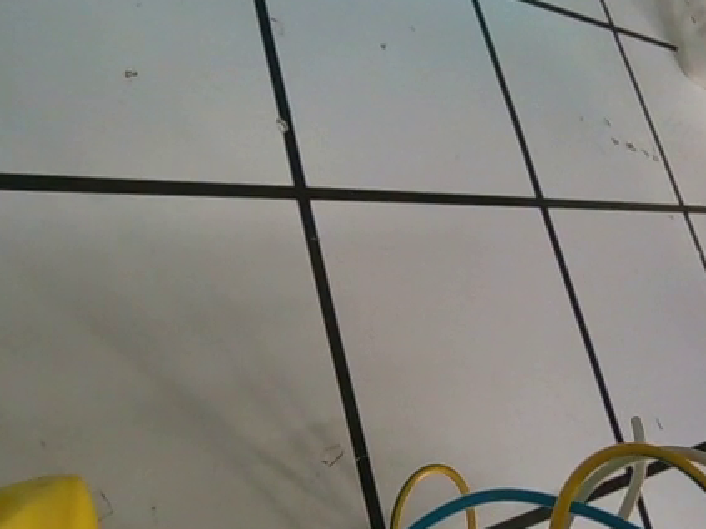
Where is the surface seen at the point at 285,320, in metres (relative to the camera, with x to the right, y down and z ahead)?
(-0.016, 0.014, 0.166)

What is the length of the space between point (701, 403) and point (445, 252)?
0.129m

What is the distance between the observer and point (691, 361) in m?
0.252

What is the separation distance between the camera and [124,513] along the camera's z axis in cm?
13.2

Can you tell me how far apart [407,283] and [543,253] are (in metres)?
0.064

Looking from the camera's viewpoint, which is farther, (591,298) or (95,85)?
(591,298)

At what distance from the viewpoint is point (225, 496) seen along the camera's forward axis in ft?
0.469

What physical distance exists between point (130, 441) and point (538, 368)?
12.5 cm

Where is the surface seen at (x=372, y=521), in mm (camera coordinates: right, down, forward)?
(5, 62, 158)

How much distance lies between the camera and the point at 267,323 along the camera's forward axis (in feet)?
0.536

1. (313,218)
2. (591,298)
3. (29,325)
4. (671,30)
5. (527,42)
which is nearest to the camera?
(29,325)

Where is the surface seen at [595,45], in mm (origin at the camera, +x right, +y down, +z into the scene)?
(115, -104, 304)

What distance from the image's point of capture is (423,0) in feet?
0.805

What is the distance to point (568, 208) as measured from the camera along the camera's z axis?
0.246 metres

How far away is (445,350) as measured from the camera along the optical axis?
0.189 meters

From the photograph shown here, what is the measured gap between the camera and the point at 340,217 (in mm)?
187

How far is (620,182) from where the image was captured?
27.1 cm

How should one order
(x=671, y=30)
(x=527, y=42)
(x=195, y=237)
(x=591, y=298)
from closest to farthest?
1. (x=195, y=237)
2. (x=591, y=298)
3. (x=527, y=42)
4. (x=671, y=30)

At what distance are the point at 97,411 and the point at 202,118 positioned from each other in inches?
3.11

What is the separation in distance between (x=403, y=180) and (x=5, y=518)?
5.85 inches

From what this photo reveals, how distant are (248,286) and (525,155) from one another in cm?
12.9

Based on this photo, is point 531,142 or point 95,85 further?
point 531,142

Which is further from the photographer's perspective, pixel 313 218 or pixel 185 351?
pixel 313 218
